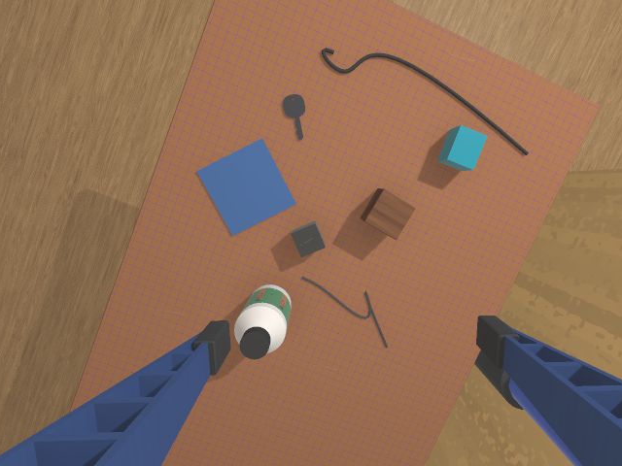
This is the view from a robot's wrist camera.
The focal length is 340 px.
Input: How far is point <399, 353> from me, looking through this camera? Roughly is fine.
Output: Somewhere near 0.48m.
Input: Which is nearest the camera out of the key at <294, 111> and the bottle at <263, 321>?
Output: It looks like the bottle is nearer.
Input: How far is the tile at <247, 186> from where the picture was taken? Roughly is fine.
Output: 0.45m, roughly.
Input: Point <582, 202> vs the cube at <308, 239>: how much deeper into the scene is the first? Roughly is fine.
Output: Point <582, 202> is farther by 0.25m.
